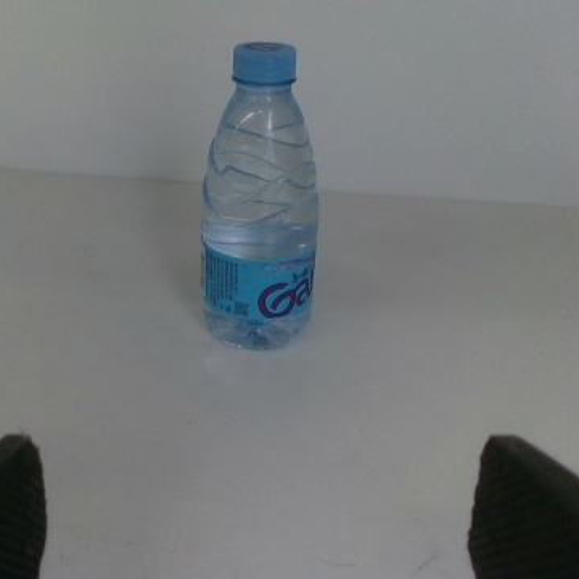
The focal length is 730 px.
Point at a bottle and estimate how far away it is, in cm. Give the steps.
Position in the image: (259, 224)
Edges: (259, 42), (259, 349)
Apparent span = 349 - 42 = 307 px
Physical span ≈ 16.8 cm
Depth = focal length × physical span / apparent span = 730 × 16.8 / 307 = 39.9 cm
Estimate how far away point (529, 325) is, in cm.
45.4
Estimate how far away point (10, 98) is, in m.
0.631
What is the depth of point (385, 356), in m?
0.424
